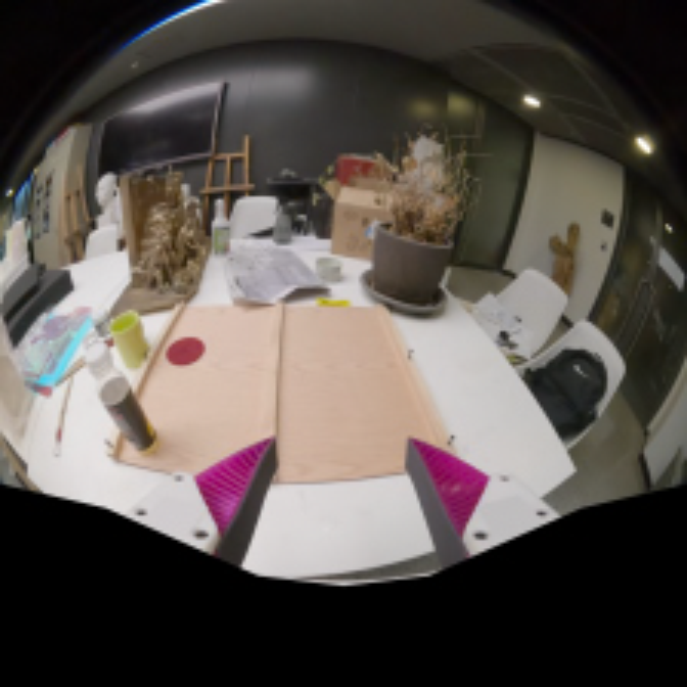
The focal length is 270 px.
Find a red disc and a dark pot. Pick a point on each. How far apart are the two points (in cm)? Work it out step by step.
Red disc: at (185, 351), depth ≈ 49.3 cm
Dark pot: at (409, 271), depth ≈ 66.7 cm
Difference in the image plane ≈ 54.2 cm
Depth difference = 66.7 - 49.3 = 17.4 cm
Distance = √(difference in the image plane² + depth difference²) = √(54.2² + 17.4²) = 56.9 cm
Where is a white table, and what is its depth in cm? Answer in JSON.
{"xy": [507, 394], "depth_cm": 51.7}
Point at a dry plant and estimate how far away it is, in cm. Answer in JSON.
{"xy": [424, 191], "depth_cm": 64.8}
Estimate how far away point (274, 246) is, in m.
1.012
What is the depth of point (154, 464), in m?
0.293
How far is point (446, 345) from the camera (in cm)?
63.8
